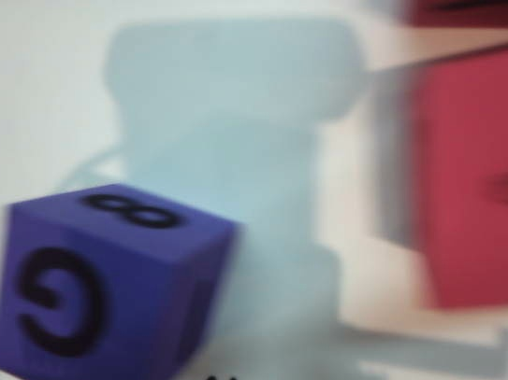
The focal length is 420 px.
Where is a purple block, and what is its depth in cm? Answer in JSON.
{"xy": [111, 273], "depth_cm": 11.1}
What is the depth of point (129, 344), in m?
0.12
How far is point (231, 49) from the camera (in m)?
0.14
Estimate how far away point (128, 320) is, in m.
0.11
